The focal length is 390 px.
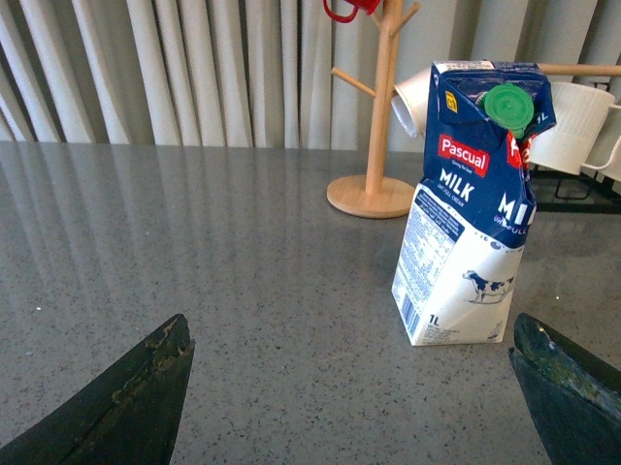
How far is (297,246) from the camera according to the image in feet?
1.410

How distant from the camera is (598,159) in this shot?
1.551 ft

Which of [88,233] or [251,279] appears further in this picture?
[88,233]

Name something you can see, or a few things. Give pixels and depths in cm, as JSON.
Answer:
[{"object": "milk", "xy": [471, 199], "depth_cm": 25.3}]

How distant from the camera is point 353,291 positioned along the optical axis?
1.186 feet

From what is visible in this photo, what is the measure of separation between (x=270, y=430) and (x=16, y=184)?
561 millimetres

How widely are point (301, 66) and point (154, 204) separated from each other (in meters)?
0.352

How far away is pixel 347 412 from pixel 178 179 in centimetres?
46.2

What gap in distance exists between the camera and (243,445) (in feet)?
0.747

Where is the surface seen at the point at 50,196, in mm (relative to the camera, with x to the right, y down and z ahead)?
(-362, -59, 534)

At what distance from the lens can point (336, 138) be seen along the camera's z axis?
0.736 m

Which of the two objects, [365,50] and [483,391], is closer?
[483,391]

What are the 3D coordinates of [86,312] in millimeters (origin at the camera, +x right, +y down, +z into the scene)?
(-190, 63, 326)

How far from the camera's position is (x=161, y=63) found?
2.202 feet

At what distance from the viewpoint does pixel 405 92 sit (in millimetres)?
456

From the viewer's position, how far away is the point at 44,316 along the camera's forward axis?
1.050 ft

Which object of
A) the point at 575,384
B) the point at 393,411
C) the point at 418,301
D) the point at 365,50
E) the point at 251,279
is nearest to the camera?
the point at 575,384
